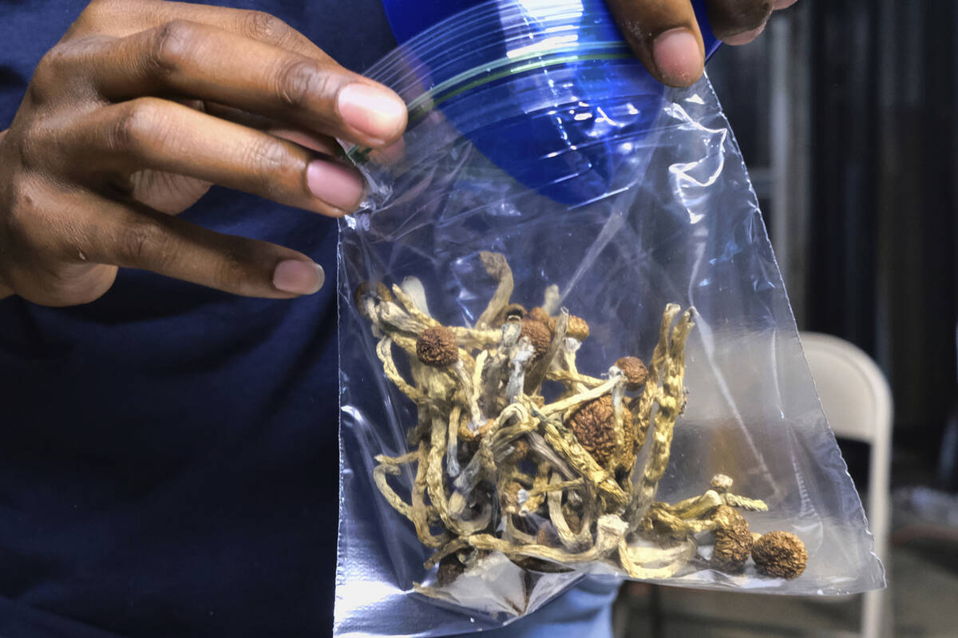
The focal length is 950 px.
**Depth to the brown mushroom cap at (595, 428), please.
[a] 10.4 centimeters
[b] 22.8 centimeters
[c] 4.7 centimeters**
[b]

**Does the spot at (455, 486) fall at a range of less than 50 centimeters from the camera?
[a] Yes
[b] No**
[a]

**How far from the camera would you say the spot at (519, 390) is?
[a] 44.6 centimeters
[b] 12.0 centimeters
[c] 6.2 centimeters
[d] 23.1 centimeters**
[d]

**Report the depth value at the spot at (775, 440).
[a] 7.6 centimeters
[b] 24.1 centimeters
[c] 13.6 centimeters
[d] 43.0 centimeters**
[b]

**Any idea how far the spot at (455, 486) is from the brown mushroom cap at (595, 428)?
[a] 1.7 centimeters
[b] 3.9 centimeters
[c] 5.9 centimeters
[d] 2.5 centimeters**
[b]

